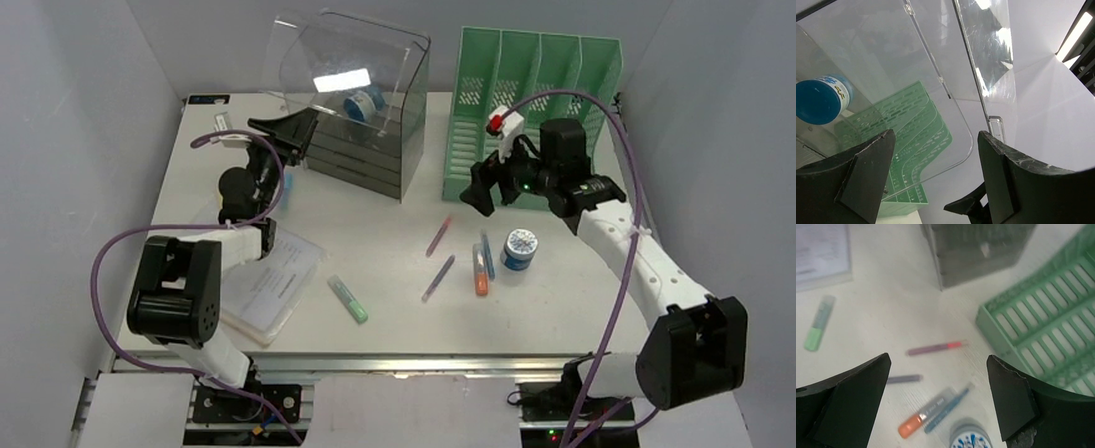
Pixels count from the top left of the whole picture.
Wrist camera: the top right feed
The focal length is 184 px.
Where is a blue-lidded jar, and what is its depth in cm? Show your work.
Position in the image: (821, 100)
Edges: (824, 75), (824, 124)
Size in pixels = 124 - 75 = 49 px
Actual size ≈ 7.2 cm
Distance = focal length * actual size / size in pixels = 184 * 7.2 / 49 = 27.0 cm
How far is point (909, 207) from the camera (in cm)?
56.5
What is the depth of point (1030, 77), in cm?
95.8
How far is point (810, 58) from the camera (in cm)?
28.5
